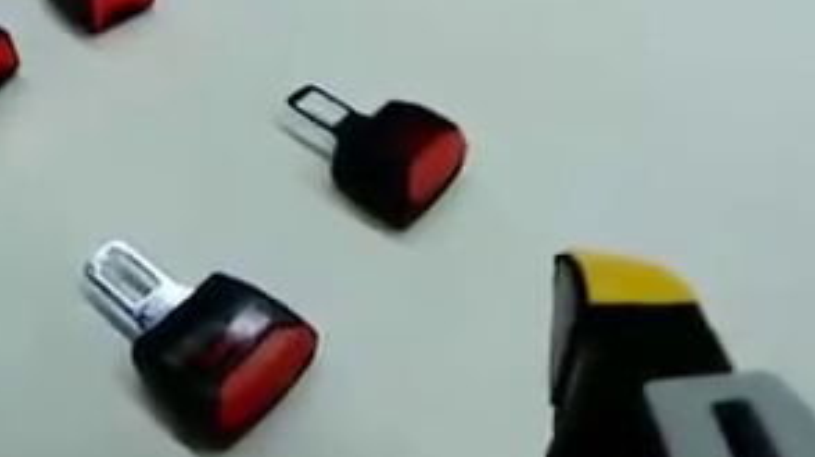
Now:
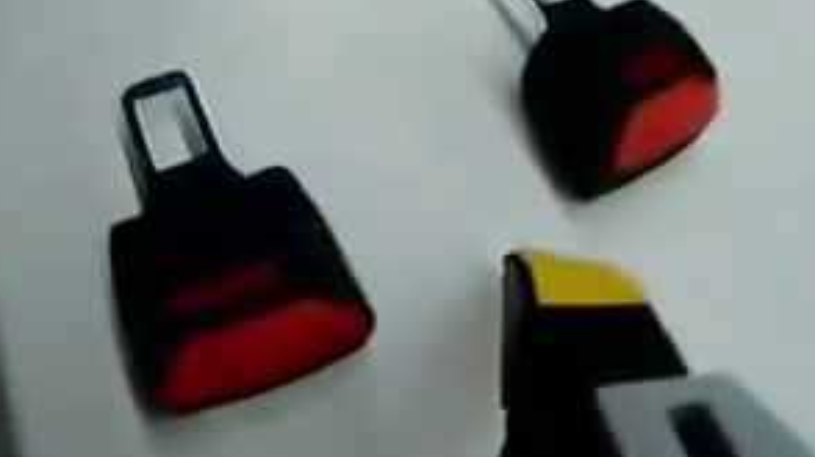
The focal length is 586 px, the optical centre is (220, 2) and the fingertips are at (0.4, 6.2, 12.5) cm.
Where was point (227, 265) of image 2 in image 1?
[222, 330]
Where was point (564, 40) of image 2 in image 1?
[351, 143]
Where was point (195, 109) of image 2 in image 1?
[137, 264]
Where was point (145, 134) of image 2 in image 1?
[112, 289]
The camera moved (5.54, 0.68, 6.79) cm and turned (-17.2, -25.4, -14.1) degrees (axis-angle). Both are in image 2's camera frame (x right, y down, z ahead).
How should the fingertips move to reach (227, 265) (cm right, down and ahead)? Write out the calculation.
In image 1: (222, 330)
Lens distortion: too large to triangulate
Estimated depth: about 10.7 cm
Right of the camera: about 0.1 cm
Down from the camera: about 5.2 cm
From the fingertips = (right, down, depth) - fingertips = (0.1, 5.2, 10.7) - (0.4, 6.2, 12.5) = (-0.3, -1.0, -1.8) cm
Between the fingers? yes
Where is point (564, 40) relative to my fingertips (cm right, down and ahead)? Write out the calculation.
In image 1: (351, 143)
Lens distortion: too large to triangulate
Estimated depth: about 13.7 cm
Right of the camera: about 9.2 cm
Down from the camera: about 1.0 cm
From the fingertips = (right, down, depth) - fingertips = (9.2, 1.0, 13.7) - (0.4, 6.2, 12.5) = (8.8, -5.2, 1.2) cm
Between the fingers? no
